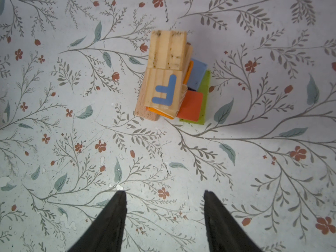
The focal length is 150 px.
Robot self-check: advance 5 in in gripper direction; still short of the tower at column 167, row 54?
No
Horizontal and vertical move so the jaws point at the tower at column 167, row 54?
Before approaching the tower at column 167, row 54, the arm must first move 0.1 in to the right and 2.9 in up.
